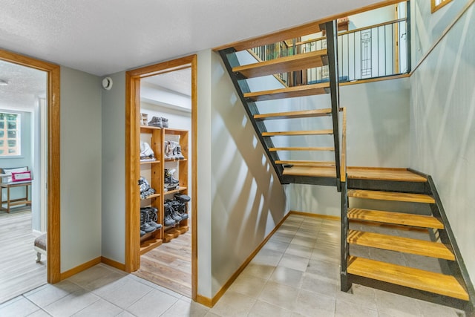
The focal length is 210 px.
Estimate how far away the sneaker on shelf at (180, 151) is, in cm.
342.8
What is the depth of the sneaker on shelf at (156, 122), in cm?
306.6
